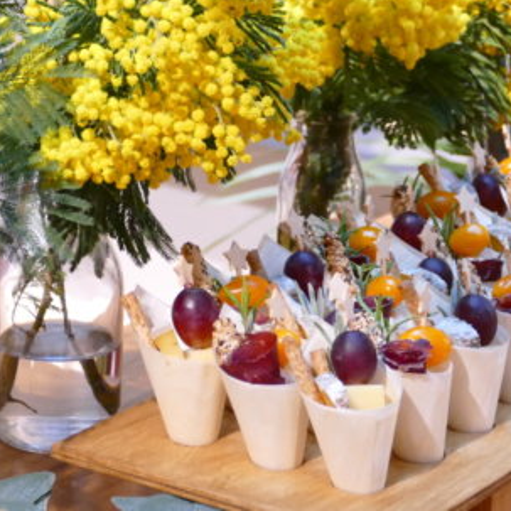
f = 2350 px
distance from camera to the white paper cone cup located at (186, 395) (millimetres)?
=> 1217 mm.
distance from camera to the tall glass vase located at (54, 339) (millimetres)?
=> 1284 mm.
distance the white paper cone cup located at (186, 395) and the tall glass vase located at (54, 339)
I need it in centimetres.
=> 10.3 cm.
